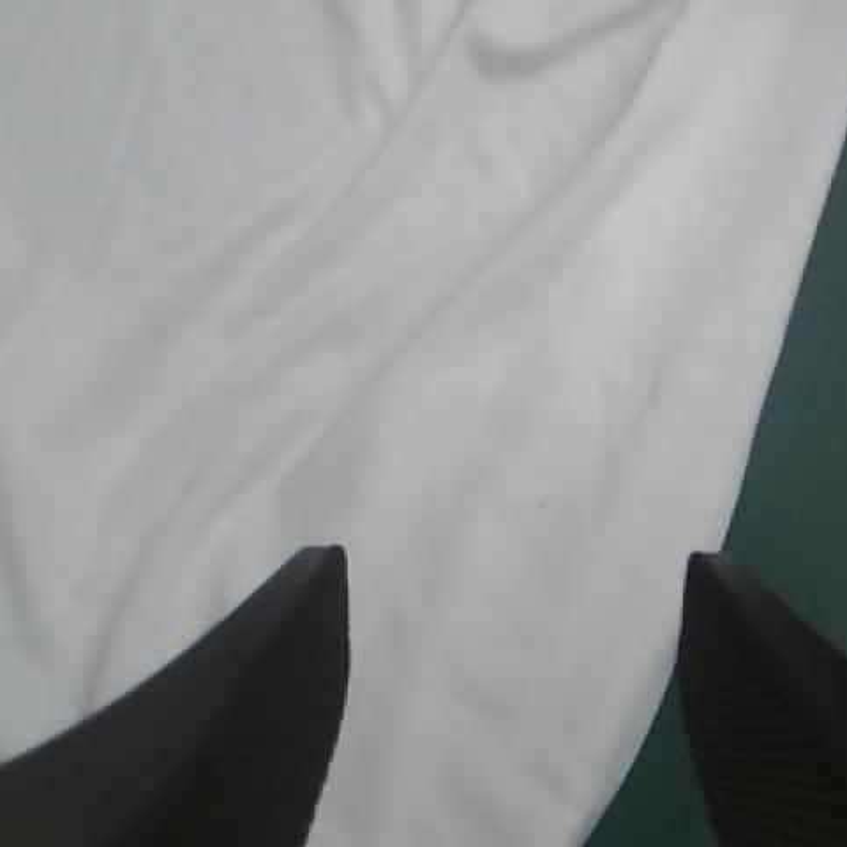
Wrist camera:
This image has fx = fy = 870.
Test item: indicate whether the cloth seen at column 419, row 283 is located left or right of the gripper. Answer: left
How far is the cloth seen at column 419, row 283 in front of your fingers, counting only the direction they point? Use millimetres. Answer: 206 mm
